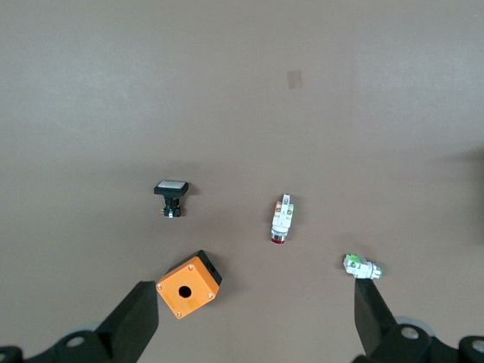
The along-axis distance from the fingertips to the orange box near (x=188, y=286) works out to 37.3 cm.
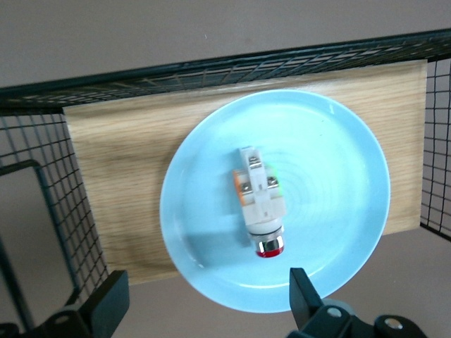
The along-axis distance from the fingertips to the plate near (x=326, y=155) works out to 6.6 cm.
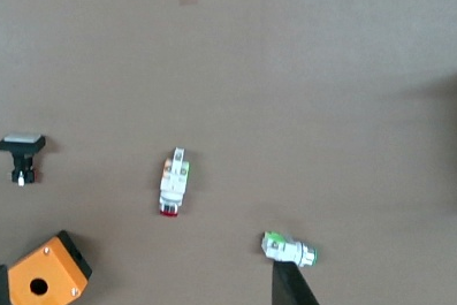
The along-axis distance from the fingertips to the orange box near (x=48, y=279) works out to 34.4 cm.
